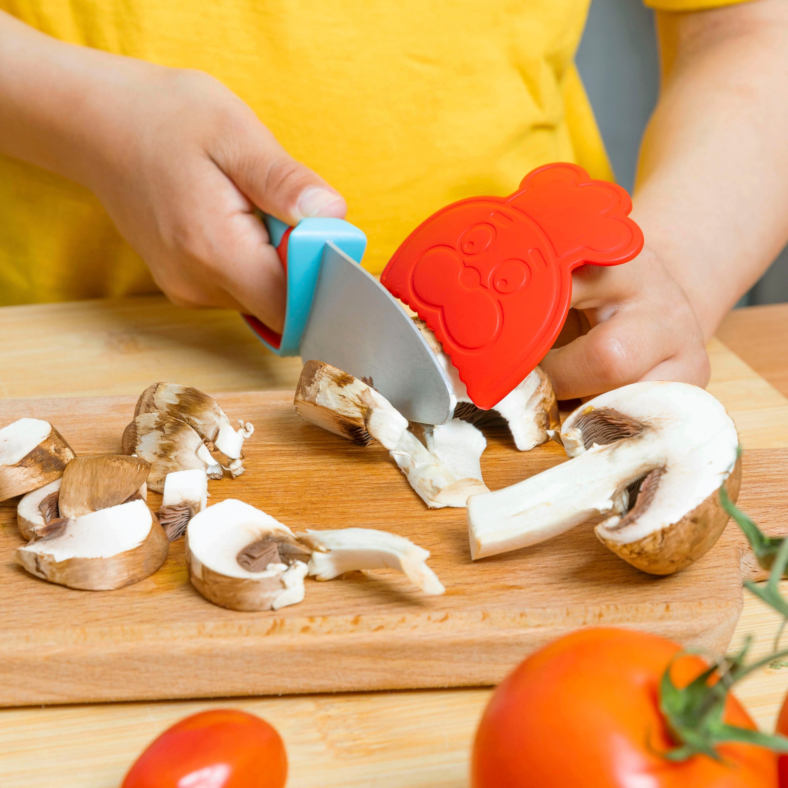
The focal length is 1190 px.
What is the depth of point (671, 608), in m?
0.319
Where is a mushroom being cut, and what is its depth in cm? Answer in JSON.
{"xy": [625, 480], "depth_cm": 33.5}
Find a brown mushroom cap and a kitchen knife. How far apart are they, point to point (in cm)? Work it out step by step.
Brown mushroom cap: at (100, 482), depth ≈ 34.3 cm
Kitchen knife: at (352, 319), depth ≈ 38.7 cm
Difference in the image plane ≈ 8.7 cm
Depth difference = 38.7 - 34.3 = 4.4 cm
Distance = √(difference in the image plane² + depth difference²) = √(8.7² + 4.4²) = 9.7 cm
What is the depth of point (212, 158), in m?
0.443
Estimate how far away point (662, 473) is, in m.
0.325
